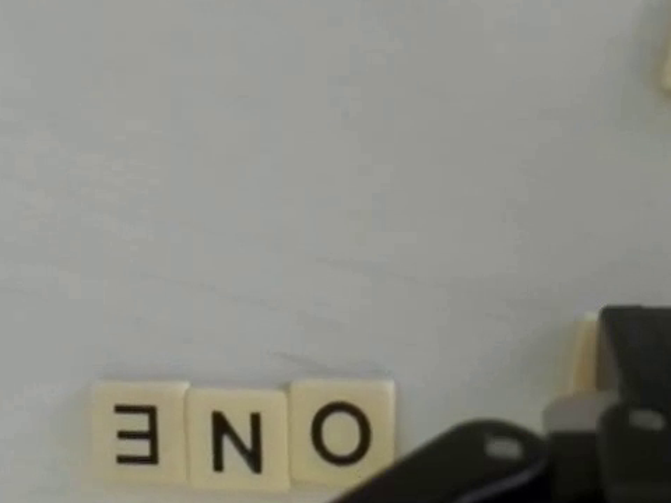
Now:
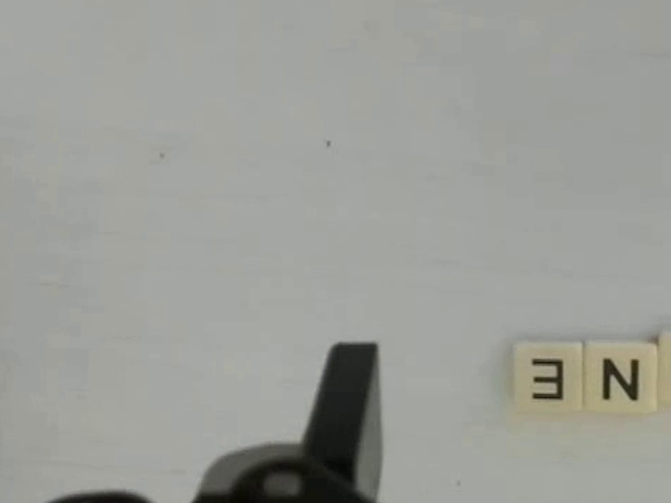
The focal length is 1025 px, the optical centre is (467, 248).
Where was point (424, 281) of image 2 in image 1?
out of view
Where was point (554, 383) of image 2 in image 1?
[145, 441]
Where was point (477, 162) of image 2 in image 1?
[56, 114]
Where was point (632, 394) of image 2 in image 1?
[254, 465]
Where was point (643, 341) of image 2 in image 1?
[268, 389]
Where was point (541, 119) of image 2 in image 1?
[146, 62]
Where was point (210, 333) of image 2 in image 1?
out of view
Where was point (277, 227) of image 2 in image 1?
out of view
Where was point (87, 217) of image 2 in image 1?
out of view
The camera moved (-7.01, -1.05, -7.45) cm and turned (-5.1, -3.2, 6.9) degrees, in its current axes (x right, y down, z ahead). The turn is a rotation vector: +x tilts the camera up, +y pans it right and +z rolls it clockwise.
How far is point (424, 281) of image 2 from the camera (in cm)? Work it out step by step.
Same point in image 1: out of view, so can't triangulate
Depth by eye ≈ 27.3 cm
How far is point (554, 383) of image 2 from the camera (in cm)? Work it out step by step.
Same point in image 1: (145, 441)
Lens distortion: small
With the camera's turn undone = (145, 441) rotated by (5.1, 3.2, -6.9) degrees = (230, 378)
Parallax in x = 230 - 554 = -324 px
Pixels from centre = 230 - 467 = -237 px
Depth = (focal length × move right - pixels from centre × move ahead) / parallax = (1025 × (-7.01) - (-237) × (-7.45)) / (-324) = (-7185.25 - 1765.65) / (-324) = -8950.9 / (-324) = 27.6 cm
